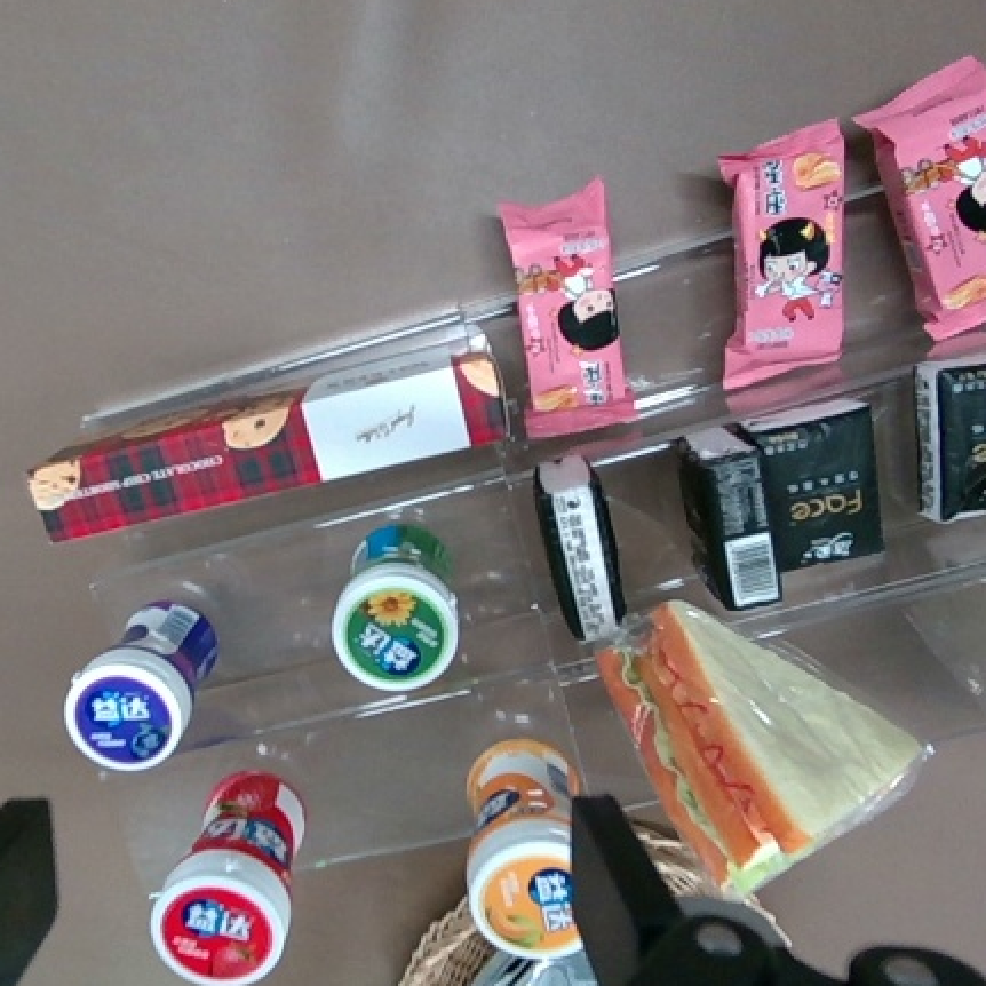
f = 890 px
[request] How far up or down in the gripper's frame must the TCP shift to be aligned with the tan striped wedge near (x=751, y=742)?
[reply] Move 5.5 centimetres down.
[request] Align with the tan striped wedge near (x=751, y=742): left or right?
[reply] right
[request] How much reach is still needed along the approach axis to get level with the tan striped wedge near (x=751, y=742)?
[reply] 15.9 centimetres from the fingertips.
